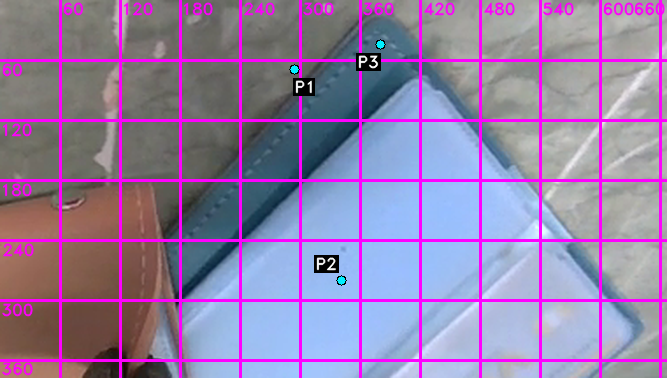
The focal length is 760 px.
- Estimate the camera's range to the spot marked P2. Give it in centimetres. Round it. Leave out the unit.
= 19
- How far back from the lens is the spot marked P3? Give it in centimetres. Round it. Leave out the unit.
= 17
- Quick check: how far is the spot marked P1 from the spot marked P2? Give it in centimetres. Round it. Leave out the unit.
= 5
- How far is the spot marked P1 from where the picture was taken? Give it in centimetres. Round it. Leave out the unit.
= 17
